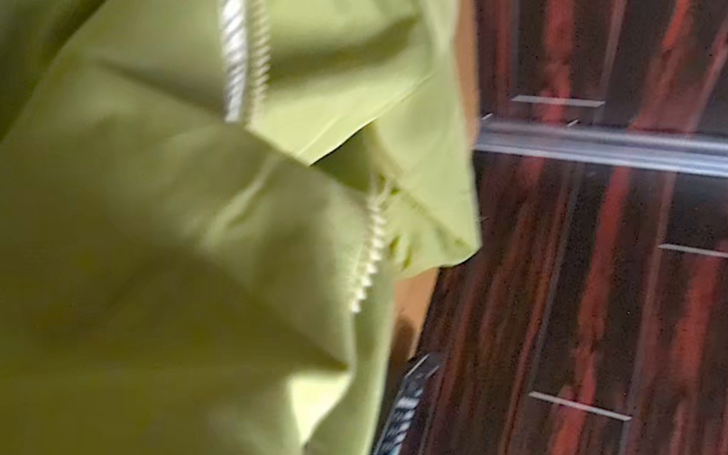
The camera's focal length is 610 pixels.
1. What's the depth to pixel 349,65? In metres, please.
0.340 metres.
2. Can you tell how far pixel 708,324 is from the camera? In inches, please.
32.8 inches.
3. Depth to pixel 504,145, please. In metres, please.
1.000 metres.
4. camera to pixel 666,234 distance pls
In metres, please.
0.899 metres.
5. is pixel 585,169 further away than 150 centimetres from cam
No.
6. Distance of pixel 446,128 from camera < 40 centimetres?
No.
